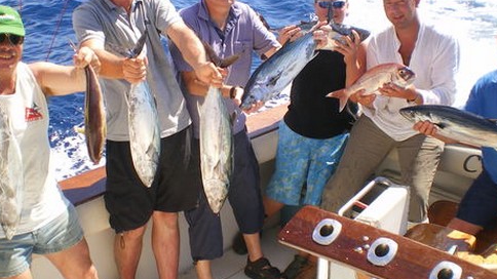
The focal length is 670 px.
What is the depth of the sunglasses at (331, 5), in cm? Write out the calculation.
Edges: (318, 4), (345, 3)
Actual span ≈ 12.9 cm
Span in pixels = √((345 − 318)² + (4 − 3)²) = 27 px
Depth = focal length × actual span ÷ span in pixels = 670 × 12.9 ÷ 27 = 320.1 cm
